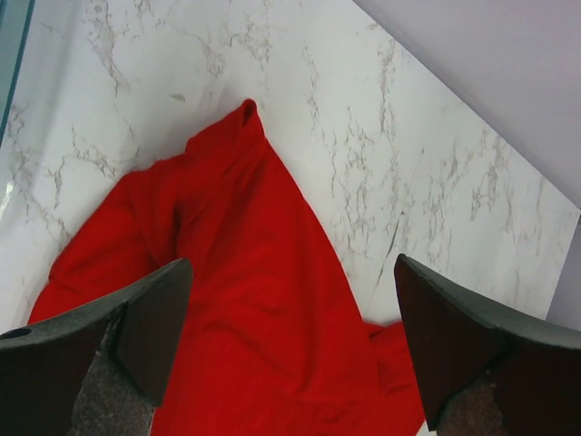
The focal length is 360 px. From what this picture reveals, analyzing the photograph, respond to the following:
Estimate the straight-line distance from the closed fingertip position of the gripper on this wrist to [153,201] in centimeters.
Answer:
16.9

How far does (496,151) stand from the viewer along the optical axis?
53.6cm

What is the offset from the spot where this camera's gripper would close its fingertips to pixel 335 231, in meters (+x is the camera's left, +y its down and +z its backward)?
(-0.046, -0.006, -0.248)

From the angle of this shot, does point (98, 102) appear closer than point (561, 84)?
Yes

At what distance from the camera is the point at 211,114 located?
305 mm

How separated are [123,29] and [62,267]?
18.1 centimetres

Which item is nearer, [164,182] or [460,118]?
[164,182]

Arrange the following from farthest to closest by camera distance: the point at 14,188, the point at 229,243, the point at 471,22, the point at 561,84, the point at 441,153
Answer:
the point at 441,153
the point at 561,84
the point at 471,22
the point at 229,243
the point at 14,188

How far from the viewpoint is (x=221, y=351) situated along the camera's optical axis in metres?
0.327

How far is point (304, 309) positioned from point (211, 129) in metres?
0.192

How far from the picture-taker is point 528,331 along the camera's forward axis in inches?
2.81

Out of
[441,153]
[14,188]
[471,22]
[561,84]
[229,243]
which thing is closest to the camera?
[14,188]

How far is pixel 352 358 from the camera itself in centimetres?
39.4

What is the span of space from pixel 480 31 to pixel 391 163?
0.520ft

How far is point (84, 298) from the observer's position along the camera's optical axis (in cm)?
26.6

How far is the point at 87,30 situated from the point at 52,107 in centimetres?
6.0

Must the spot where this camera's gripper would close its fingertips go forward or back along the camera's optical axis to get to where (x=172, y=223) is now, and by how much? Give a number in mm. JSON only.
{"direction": "forward", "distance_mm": 133}

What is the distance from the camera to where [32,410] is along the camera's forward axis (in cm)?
6.2

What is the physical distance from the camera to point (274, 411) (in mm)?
378

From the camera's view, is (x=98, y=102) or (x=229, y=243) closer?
(x=98, y=102)

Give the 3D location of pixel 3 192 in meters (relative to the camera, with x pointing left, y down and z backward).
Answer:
(0.200, -0.019, -0.240)

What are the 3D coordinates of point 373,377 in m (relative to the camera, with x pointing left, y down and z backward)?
(-0.093, 0.188, -0.421)

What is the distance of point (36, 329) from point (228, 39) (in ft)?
0.944

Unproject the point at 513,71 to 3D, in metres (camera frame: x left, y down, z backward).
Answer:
(-0.243, -0.165, -0.392)

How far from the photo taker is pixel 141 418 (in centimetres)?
10.0

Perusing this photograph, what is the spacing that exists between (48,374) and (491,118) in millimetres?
579

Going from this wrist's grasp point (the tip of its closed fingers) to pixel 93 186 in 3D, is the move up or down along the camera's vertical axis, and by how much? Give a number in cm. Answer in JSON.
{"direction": "up", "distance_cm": 4.4}
